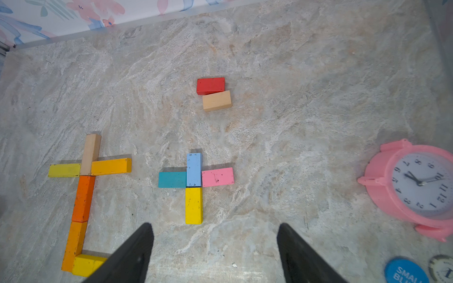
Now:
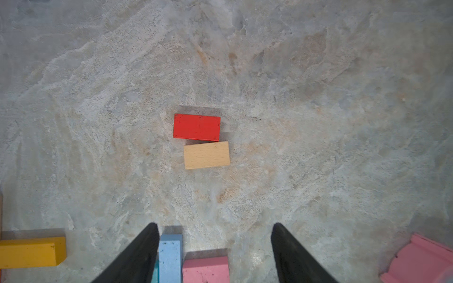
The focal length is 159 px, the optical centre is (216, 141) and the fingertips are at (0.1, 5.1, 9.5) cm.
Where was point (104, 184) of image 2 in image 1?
[155, 126]
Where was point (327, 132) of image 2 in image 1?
[298, 80]
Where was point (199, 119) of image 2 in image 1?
[211, 80]
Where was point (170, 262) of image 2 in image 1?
[193, 167]
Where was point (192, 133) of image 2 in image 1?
[207, 88]
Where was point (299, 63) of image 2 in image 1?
[274, 43]
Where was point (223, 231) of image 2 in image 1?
[229, 150]
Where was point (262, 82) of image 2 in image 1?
[250, 57]
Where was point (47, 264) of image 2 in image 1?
[122, 171]
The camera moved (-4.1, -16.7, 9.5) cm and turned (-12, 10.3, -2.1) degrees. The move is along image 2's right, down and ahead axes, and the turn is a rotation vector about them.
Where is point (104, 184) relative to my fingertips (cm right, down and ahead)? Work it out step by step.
Same point in image 1: (155, 126)
Lens distortion: small
Without the rotation = (155, 126) rotated by (12, -10.3, 2.1) degrees = (117, 85)
Shift in y = 85 - 184 = -99 px
Pixels from centre = 85 - 141 = -56 px
Depth = (focal length * move down - pixels from centre * move ahead) / shift = (159 * (-16.7) - (-56) * 9.5) / (-99) = (-2655.3 - (-532)) / (-99) = -2123.3 / (-99) = 21.4 cm
Right of the camera ~ -15.1 cm
Down from the camera ~ 5.4 cm
From the fingertips = (right, down, depth) - fingertips = (-15.1, 5.4, 21.4) - (0.1, 5.1, 9.5) = (-15.2, 0.3, 11.9) cm
Between the fingers? no
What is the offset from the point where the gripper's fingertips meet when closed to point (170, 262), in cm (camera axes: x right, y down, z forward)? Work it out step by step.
Same point in image 1: (193, 167)
Lens distortion: small
Without the rotation = (193, 167) rotated by (12, -10.3, 2.1) degrees = (163, 132)
Shift in y = 132 - 262 = -130 px
Pixels from centre = 132 - 141 = -9 px
Depth = (focal length * move down - pixels from centre * move ahead) / shift = (159 * (-16.7) - (-9) * 9.5) / (-130) = (-2655.3 - (-85.5)) / (-130) = -2569.8 / (-130) = 19.8 cm
Right of the camera ~ -5.8 cm
Down from the camera ~ 14.0 cm
From the fingertips = (right, down, depth) - fingertips = (-5.8, 14.0, 19.8) - (0.1, 5.1, 9.5) = (-5.9, 8.9, 10.3) cm
Between the fingers? no
